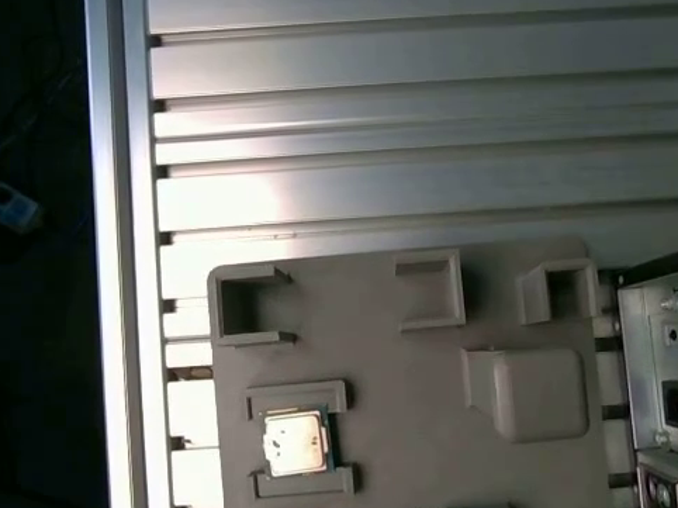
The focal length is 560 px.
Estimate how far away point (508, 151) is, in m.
0.33
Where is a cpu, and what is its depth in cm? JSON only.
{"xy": [294, 443], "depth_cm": 30.0}
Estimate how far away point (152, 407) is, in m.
0.32
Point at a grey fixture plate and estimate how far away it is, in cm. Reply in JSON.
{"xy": [418, 386], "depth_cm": 31.5}
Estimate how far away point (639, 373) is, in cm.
31.6
